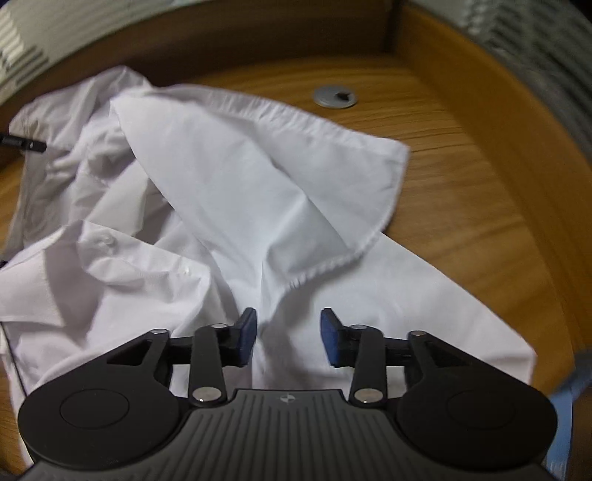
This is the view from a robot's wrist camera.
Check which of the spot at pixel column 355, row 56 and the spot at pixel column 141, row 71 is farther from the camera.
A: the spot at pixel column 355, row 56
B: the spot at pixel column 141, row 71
A: the spot at pixel column 355, row 56
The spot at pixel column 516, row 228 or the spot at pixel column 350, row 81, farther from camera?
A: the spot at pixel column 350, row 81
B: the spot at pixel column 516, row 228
A: the spot at pixel column 350, row 81
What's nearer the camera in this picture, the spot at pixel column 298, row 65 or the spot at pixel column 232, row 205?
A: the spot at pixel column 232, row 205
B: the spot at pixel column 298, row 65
A: the spot at pixel column 232, row 205
